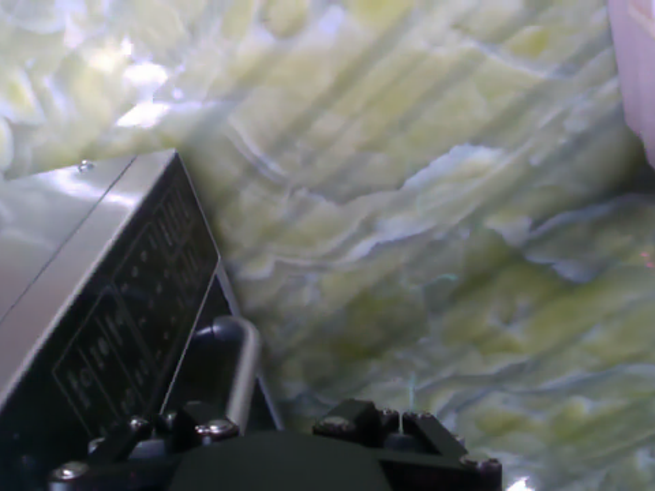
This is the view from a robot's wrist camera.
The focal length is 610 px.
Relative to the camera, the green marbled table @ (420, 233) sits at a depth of 16 in.
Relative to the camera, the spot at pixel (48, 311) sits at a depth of 9 in.
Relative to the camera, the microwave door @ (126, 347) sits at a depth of 10 in.
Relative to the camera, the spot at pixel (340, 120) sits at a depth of 15 in.
